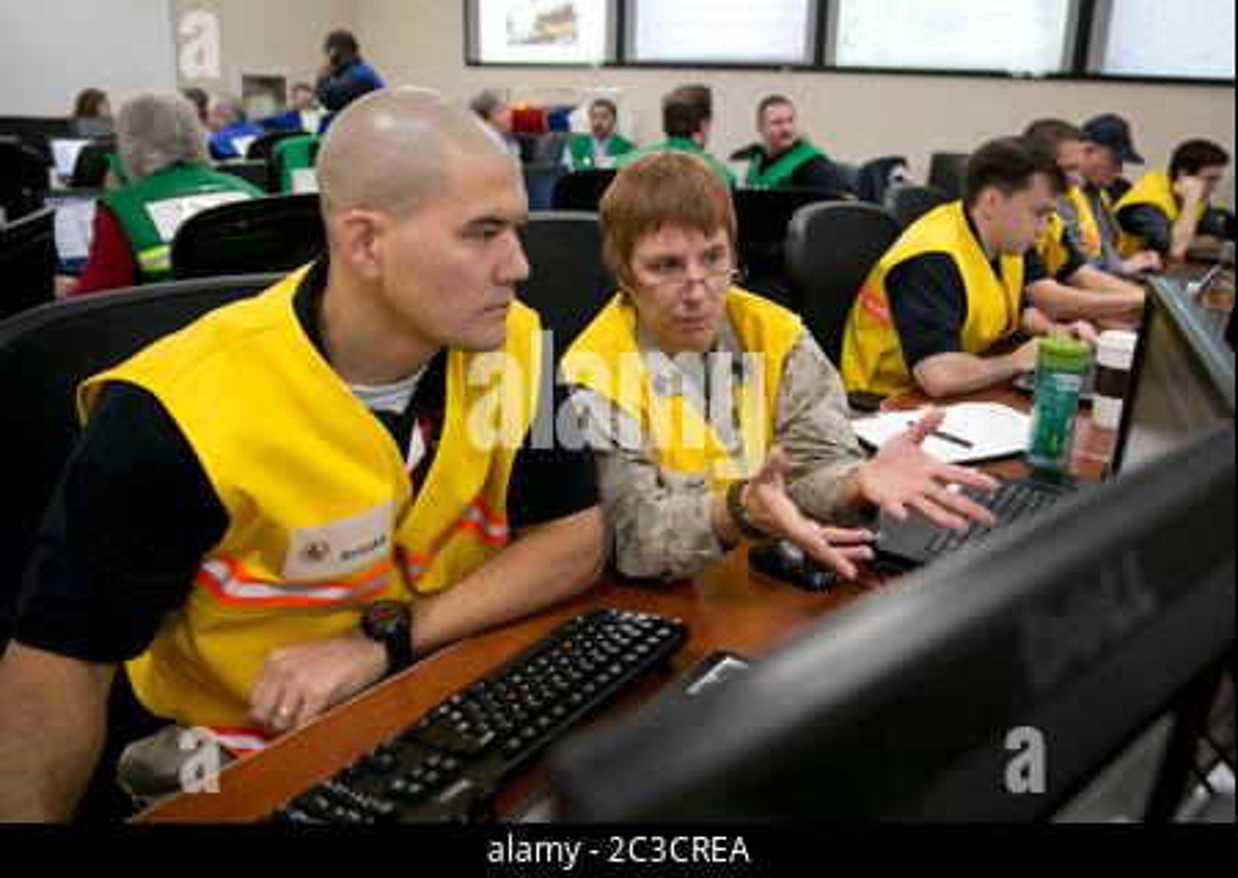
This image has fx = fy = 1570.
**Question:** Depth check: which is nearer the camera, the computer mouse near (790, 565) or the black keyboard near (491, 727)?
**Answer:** The black keyboard.

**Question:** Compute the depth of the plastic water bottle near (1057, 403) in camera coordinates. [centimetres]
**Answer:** Roughly 192.3 cm.

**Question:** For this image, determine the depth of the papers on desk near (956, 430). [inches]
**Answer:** Roughly 83.5 in.

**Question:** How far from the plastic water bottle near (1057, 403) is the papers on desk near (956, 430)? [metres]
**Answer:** Roughly 0.217 m.

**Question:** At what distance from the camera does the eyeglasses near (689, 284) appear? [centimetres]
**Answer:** Roughly 187.2 cm.

